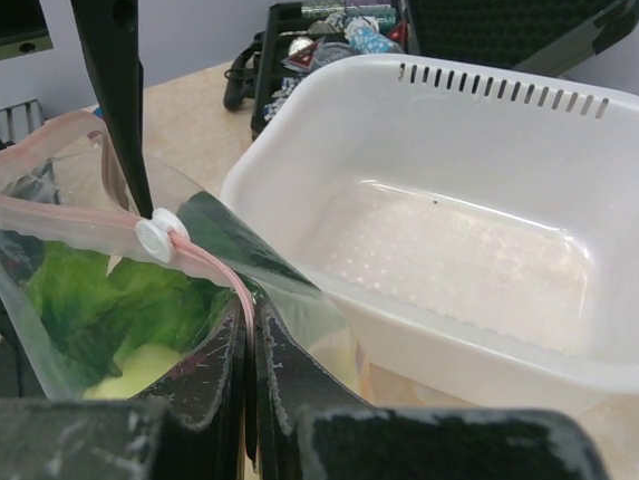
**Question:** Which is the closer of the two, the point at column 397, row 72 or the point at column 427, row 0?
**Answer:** the point at column 397, row 72

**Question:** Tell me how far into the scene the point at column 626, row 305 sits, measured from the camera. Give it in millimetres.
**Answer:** roughly 432 mm

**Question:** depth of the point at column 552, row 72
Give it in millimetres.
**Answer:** roughly 524 mm

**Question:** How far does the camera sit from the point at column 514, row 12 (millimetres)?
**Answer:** roughly 578 mm

